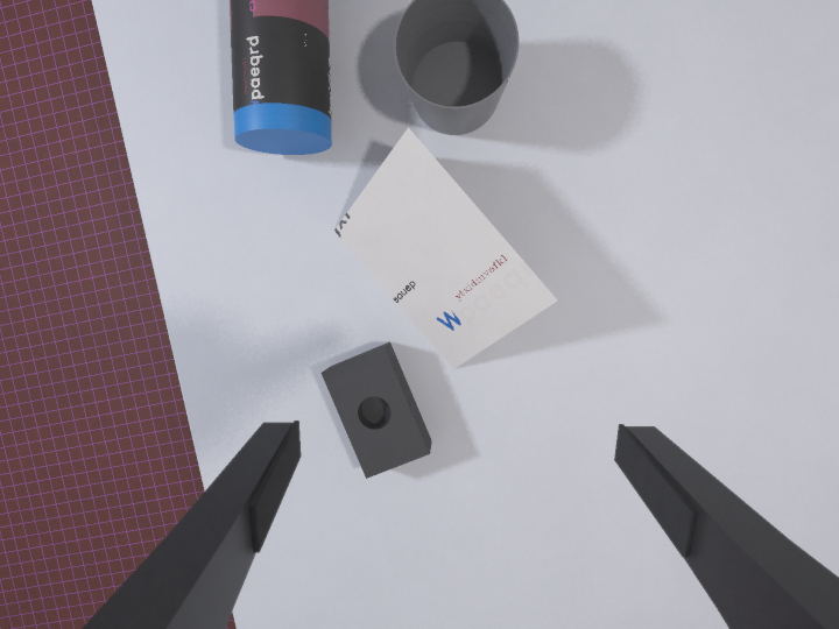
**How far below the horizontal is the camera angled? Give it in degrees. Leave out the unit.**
85

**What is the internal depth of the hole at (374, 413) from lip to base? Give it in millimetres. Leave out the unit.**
14

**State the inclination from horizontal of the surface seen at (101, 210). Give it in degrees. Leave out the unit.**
0

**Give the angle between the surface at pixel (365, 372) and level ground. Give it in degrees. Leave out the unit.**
0

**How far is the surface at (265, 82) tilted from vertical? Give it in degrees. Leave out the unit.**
89

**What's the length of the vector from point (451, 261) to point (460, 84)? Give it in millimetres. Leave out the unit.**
128

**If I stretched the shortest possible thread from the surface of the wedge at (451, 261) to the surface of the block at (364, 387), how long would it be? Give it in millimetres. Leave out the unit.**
22

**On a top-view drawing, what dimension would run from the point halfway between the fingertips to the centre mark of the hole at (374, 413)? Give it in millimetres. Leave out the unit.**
76

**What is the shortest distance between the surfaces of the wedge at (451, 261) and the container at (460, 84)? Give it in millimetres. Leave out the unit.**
17

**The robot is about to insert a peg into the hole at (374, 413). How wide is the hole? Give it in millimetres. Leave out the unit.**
23

